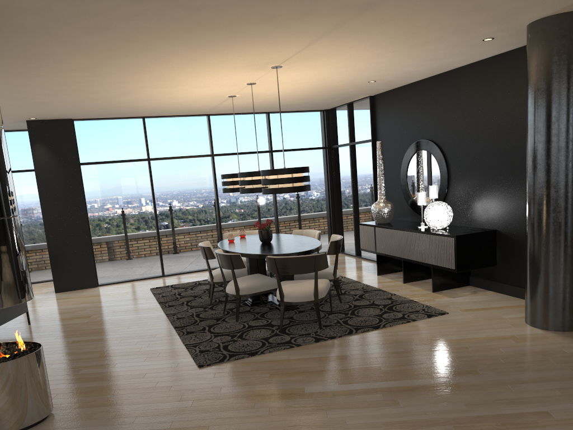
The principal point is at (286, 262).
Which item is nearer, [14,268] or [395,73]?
[14,268]

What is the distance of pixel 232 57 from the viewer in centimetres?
468

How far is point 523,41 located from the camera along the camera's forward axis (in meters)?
4.97

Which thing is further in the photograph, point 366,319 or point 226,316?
point 226,316

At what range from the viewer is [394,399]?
3487mm

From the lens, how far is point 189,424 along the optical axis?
337 cm

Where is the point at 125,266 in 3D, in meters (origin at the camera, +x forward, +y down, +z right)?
(8.50, 0.08, -2.78)

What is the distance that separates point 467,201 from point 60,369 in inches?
198

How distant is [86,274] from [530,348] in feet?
22.1

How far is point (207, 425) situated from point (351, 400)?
1016mm

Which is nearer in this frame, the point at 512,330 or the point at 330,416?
the point at 330,416

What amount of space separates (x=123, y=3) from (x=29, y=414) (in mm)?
2813

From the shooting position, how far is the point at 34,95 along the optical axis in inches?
224

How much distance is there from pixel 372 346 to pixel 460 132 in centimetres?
324

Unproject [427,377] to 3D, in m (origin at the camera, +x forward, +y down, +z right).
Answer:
(3.81, 0.88, 1.09)

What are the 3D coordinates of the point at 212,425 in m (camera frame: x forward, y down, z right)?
(3.32, 1.10, -0.50)

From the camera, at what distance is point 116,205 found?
8307 millimetres

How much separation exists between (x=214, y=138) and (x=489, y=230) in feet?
16.4

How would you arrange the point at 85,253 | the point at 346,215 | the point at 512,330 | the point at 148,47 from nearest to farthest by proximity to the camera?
1. the point at 148,47
2. the point at 512,330
3. the point at 85,253
4. the point at 346,215

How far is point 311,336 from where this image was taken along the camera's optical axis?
490cm

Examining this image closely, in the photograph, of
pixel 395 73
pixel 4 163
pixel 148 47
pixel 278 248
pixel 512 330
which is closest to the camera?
pixel 4 163

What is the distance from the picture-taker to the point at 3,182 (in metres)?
3.28

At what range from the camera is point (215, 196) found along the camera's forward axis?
8869mm
